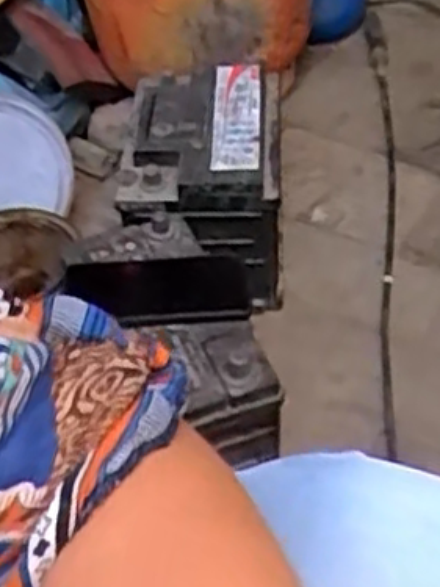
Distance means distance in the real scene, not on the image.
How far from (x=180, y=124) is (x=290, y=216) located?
0.26 meters

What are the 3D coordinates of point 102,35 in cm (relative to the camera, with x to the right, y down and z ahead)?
(-17.2, -38.0, 134.1)

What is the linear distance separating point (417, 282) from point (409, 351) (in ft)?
0.37

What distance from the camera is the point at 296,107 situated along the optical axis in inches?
55.55

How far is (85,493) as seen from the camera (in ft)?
0.89

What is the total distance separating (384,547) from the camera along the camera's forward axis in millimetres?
320

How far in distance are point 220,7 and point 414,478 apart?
954mm

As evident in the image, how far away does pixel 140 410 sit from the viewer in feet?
0.93

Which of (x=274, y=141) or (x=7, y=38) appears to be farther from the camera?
(x=7, y=38)

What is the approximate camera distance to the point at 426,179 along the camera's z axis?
120.5cm

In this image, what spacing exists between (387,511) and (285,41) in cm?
100.4

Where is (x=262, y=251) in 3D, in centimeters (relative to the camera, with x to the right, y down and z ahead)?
(4.5, -4.6, 101.1)

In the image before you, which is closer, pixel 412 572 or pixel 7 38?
pixel 412 572

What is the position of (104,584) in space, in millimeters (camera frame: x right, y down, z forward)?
(-32, 79, 263)

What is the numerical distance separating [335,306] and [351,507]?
2.494 ft

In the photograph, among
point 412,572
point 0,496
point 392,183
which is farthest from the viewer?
point 392,183

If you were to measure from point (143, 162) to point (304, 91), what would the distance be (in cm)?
48.6

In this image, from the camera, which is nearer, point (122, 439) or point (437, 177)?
point (122, 439)

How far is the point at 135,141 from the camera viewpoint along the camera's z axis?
1.02 metres

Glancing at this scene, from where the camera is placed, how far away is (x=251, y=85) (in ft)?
3.48

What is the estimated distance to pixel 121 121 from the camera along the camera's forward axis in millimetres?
1280

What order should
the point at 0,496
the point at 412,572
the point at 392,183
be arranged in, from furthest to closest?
the point at 392,183, the point at 412,572, the point at 0,496

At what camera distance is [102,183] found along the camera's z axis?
4.224 ft
